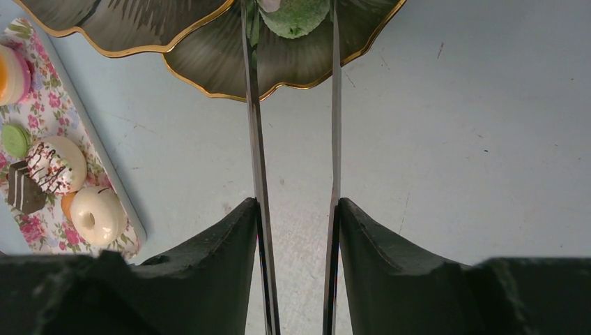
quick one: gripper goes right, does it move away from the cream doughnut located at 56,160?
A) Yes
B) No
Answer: A
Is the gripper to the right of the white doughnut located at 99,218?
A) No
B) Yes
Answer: B
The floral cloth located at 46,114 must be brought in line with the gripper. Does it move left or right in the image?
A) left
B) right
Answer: B
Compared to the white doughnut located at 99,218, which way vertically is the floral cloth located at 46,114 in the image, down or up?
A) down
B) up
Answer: B
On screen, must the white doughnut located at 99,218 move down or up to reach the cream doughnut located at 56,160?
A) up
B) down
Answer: A
